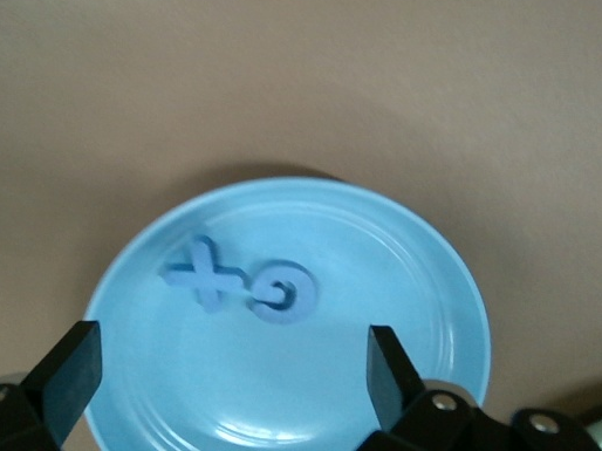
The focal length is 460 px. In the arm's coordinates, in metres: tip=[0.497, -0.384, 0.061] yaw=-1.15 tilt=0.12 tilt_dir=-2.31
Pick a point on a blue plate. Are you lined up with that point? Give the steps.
Blue plate: at (219, 375)
Going straight down, the gripper lands at: (236, 280)
Gap right in the picture ≈ -0.011 m
Gap up in the picture ≈ -0.057 m
Picture right, in the arm's axes = (cos(yaw), sin(yaw)) = (cos(-1.15), sin(-1.15)) = (0.408, -0.913)
Picture up, in the arm's axes = (-sin(yaw), cos(yaw)) = (0.913, 0.408)
Move = gap right * picture right + gap up * picture up = -0.011 * (0.408, -0.913) + (-0.057) * (0.913, 0.408) = (-0.057, -0.013) m
New position = tip + move = (0.497, -0.384) + (-0.057, -0.013) = (0.440, -0.397) m
Distance to move = sqrt((-0.057)^2 + (-0.013)^2) = 0.058 m
Lined up (within 0.02 m)? 0.058 >= 0.02, so no
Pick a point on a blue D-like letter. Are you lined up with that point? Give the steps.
Blue D-like letter: at (285, 289)
Going straight down, the gripper lands at: (236, 280)
Gap right in the picture ≈ 0.023 m
Gap up in the picture ≈ -0.007 m
Picture right, in the arm's axes = (cos(yaw), sin(yaw)) = (cos(-1.15), sin(-1.15)) = (0.408, -0.913)
Picture up, in the arm's axes = (-sin(yaw), cos(yaw)) = (0.913, 0.408)
Move = gap right * picture right + gap up * picture up = 0.023 * (0.408, -0.913) + (-0.007) * (0.913, 0.408) = (0.003, -0.024) m
New position = tip + move = (0.497, -0.384) + (0.003, -0.024) = (0.500, -0.408) m
Distance to move = sqrt(0.003^2 + (-0.024)^2) = 0.024 m
Lined up (within 0.02 m)? 0.024 >= 0.02, so no
